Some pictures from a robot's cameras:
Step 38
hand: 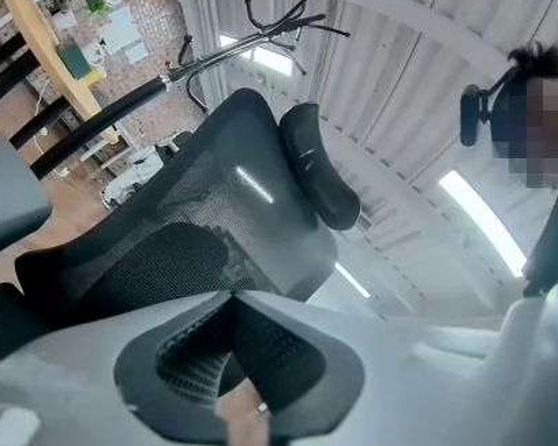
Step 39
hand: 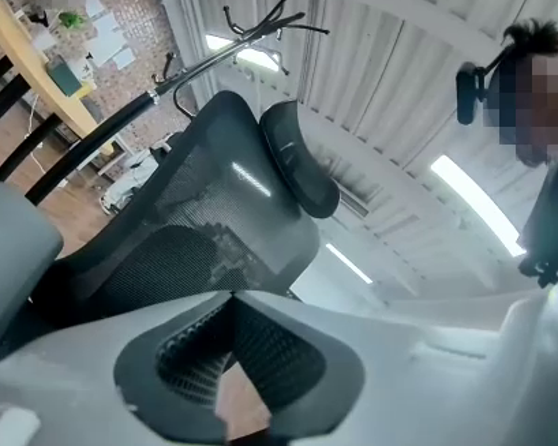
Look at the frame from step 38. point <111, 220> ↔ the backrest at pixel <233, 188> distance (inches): 8
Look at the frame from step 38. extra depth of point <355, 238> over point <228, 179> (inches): 120
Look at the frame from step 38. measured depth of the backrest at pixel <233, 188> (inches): 13
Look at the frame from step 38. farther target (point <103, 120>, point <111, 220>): point <103, 120>
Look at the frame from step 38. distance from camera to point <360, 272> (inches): 156
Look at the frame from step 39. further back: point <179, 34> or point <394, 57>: point <179, 34>
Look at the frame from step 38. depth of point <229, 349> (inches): 4
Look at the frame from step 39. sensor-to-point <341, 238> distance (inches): 158
